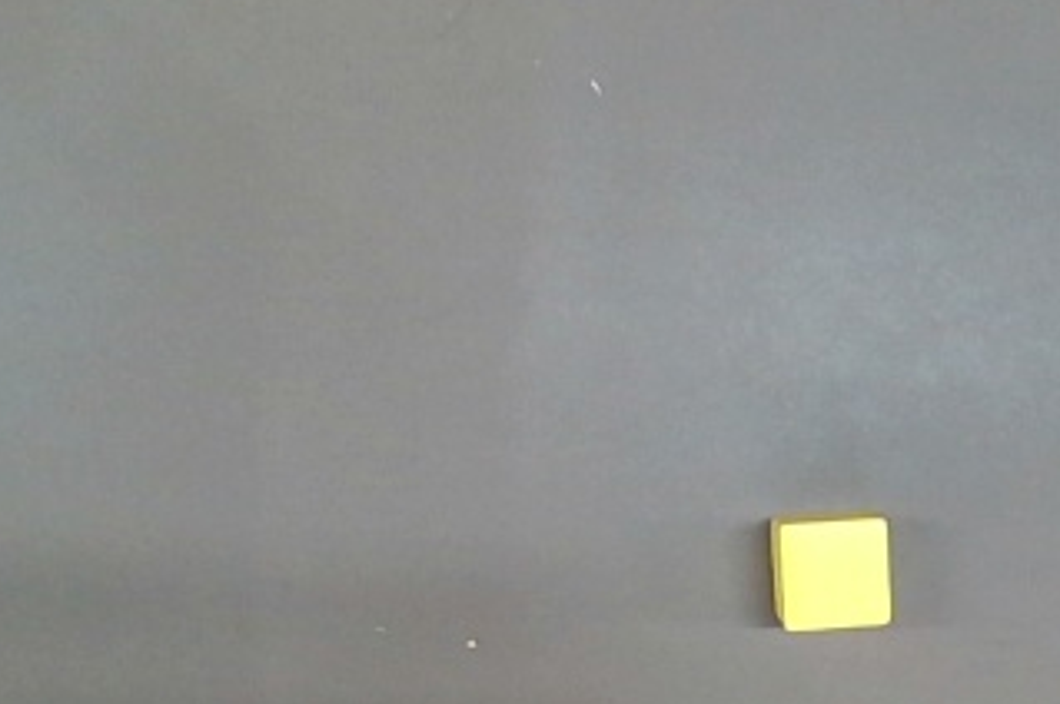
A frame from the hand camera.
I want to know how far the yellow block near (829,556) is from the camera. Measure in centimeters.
59
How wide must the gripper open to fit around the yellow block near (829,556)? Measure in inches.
2
